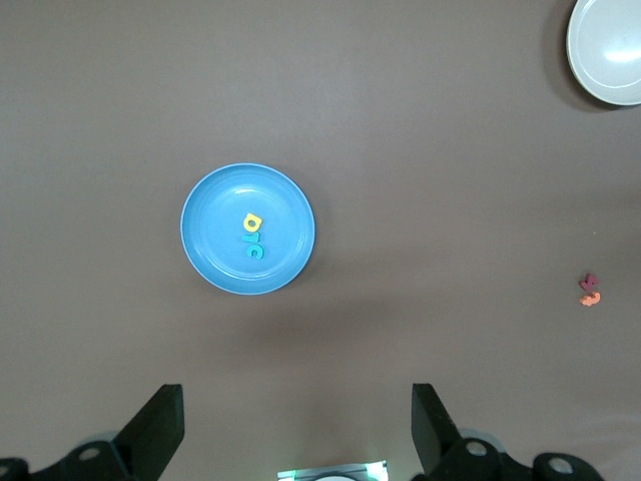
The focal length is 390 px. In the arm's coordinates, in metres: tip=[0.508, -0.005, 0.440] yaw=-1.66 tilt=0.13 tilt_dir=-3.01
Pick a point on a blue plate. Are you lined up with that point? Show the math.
Blue plate: at (247, 217)
Spot straight below the gripper: (308, 224)
Error right in the image ~ -0.090 m
Error up in the image ~ 0.010 m
Image right, in the arm's axes = (cos(yaw), sin(yaw)) = (cos(-1.66), sin(-1.66)) = (-0.089, -0.996)
Image up, in the arm's axes = (-sin(yaw), cos(yaw)) = (0.996, -0.089)
Move = error right * image right + error up * image up = -0.090 * (-0.089, -0.996) + 0.010 * (0.996, -0.089) = (0.018, 0.089) m
Goal = tip + move = (0.508, -0.005) + (0.018, 0.089) = (0.526, 0.084) m
Distance to move = sqrt(0.018**2 + 0.089**2) = 0.091 m
Lined up (within 0.02 m)? 0.091 >= 0.02, so no
